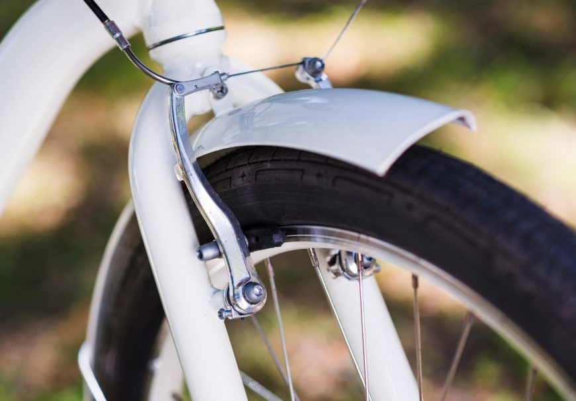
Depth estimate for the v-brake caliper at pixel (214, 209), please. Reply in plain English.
In this image, the depth of the v-brake caliper at pixel (214, 209) is roughly 491mm.
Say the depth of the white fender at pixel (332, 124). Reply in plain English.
The distance from the camera to the white fender at pixel (332, 124) is 462mm.
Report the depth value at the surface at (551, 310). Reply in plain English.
The distance from the camera to the surface at (551, 310) comes out to 408mm.
